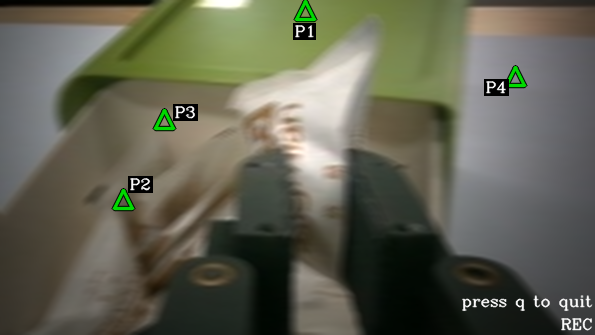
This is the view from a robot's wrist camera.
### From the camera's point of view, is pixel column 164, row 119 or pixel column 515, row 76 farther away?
pixel column 515, row 76

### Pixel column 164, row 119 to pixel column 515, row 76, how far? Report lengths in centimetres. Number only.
27.3

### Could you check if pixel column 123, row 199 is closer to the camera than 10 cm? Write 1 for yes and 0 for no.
0

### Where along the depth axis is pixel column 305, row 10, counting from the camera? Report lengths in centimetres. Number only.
21.4

